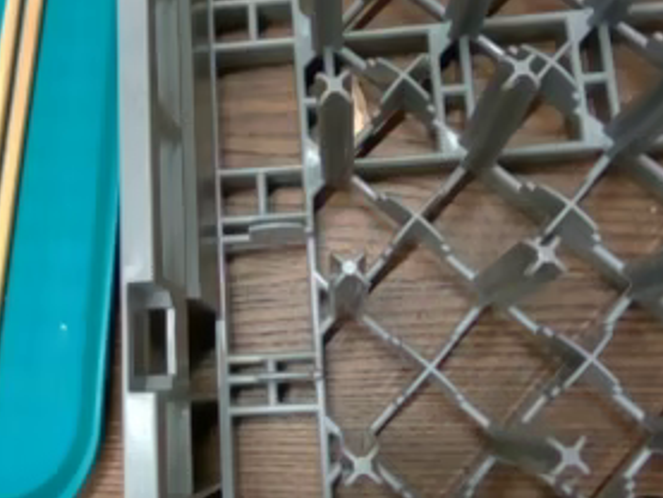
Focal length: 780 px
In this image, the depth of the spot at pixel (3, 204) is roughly 31 cm.
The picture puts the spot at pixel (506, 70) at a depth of 23 cm.
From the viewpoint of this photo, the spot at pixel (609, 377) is 27 cm away.
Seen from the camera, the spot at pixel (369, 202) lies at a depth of 31 cm.
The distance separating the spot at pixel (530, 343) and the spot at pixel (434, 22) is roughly 13 cm.
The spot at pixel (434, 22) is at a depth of 32 cm.
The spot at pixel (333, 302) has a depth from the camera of 29 cm.
